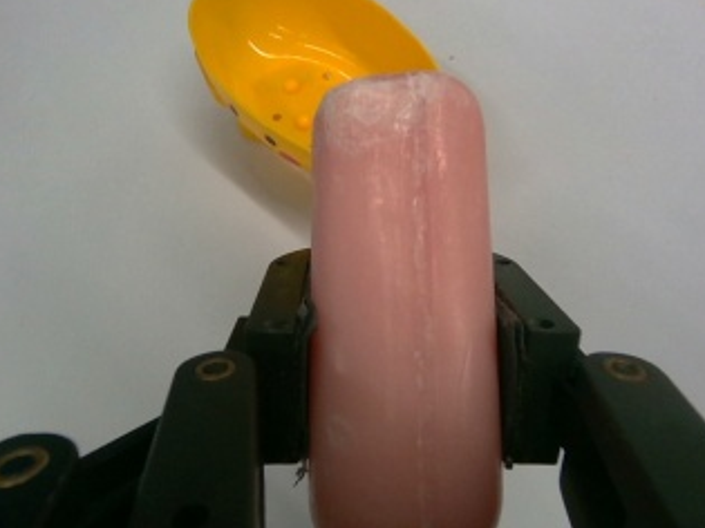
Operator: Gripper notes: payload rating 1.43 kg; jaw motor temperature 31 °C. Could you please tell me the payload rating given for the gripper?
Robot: The gripper's payload rating is given as 1.43 kg.
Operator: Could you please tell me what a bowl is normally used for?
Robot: A bowl is normally used for holding food or other items.
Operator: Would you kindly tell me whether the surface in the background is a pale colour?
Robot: Yes, the surface in the background is pale.
Operator: Guess how far the yellow bowl located at (289, 70) is from the lens.
Robot: Approximately 22.3 cm.
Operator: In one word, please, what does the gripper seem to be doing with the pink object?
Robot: Holding
Operator: From where this photo was taken, how far away is the spot at (641, 305)?
Robot: Its depth is about 20.9 cm.
